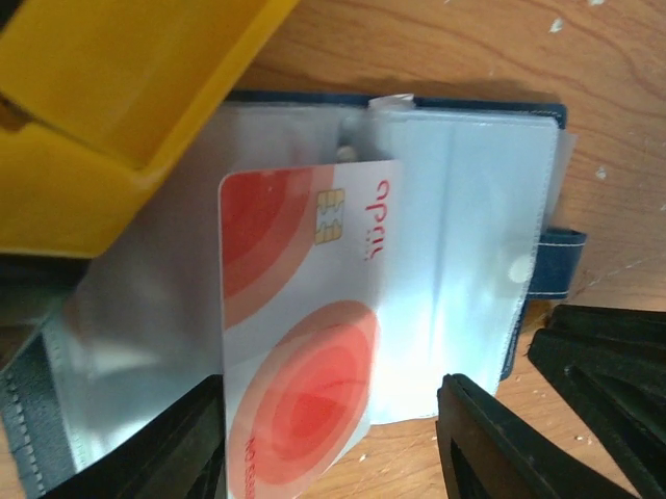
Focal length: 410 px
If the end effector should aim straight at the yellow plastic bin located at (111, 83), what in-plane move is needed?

left 1.0 inches, up 2.7 inches

